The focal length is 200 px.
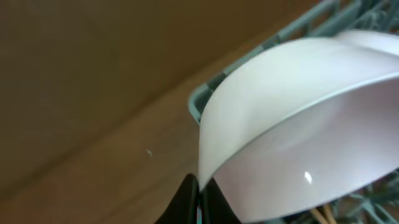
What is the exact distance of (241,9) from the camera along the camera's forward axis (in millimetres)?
373

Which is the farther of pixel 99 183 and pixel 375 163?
pixel 99 183

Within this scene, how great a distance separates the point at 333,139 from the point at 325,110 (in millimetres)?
22

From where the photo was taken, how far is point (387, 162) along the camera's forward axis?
4.65 inches

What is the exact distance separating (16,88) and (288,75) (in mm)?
361

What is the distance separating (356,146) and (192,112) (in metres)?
0.181

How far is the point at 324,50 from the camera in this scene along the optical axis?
82mm

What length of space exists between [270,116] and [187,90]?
359 mm

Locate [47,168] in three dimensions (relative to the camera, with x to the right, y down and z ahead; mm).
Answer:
(-325, 119, 428)

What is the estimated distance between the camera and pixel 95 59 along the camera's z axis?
1.015 ft

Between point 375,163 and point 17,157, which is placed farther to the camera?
point 17,157

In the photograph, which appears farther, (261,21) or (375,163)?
(261,21)

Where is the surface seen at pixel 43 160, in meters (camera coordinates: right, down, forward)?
(-0.317, 0.097, 0.405)

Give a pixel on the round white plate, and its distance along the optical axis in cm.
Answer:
[299,137], 14.2 cm

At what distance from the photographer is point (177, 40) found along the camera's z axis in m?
0.357

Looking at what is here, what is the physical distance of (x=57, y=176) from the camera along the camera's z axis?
41.9cm

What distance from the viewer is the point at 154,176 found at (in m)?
0.352

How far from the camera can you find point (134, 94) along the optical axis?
0.398 meters
